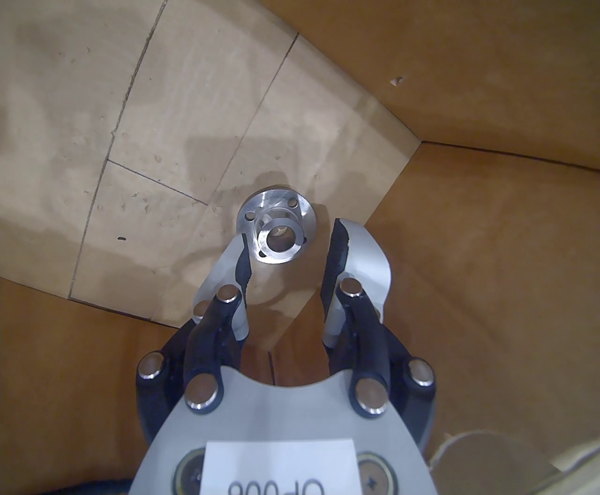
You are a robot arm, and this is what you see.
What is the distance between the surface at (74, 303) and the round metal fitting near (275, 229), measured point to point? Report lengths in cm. 15.5 cm.
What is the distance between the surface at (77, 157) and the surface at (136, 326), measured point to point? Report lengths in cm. 12.2 cm.
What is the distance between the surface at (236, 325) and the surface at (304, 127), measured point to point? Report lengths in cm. 12.2 cm.
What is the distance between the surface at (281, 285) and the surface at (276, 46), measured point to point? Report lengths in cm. 16.2 cm.
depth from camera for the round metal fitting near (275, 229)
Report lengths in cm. 16.3 cm.
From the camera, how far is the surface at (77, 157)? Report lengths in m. 0.120 m.
